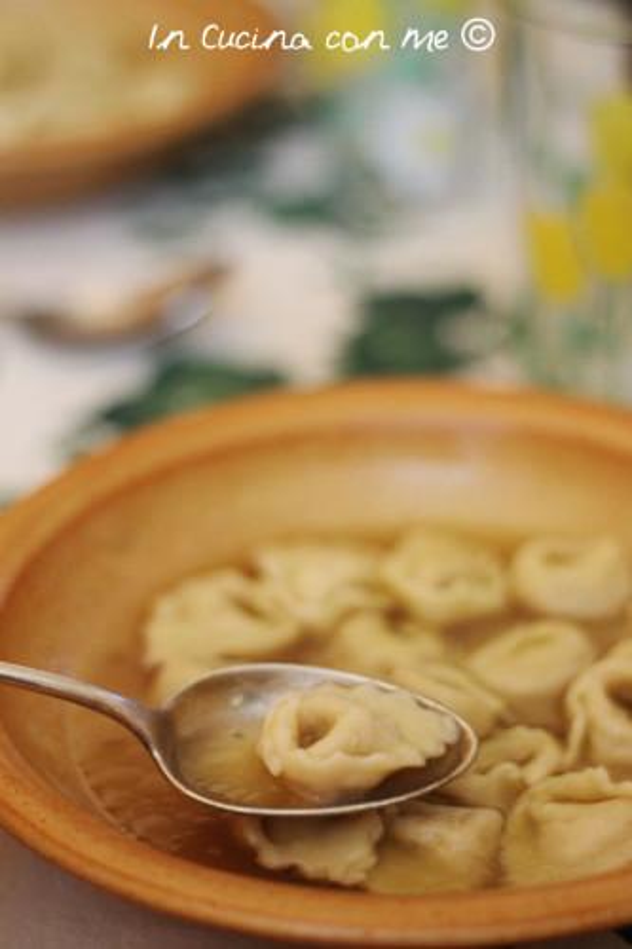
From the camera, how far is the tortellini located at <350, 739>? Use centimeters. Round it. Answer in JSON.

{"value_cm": 54}

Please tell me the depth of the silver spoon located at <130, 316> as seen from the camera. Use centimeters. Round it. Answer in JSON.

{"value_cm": 75}

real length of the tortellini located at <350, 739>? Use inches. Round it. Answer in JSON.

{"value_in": 2}

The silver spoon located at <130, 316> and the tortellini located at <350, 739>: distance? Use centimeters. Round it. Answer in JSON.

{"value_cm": 24}

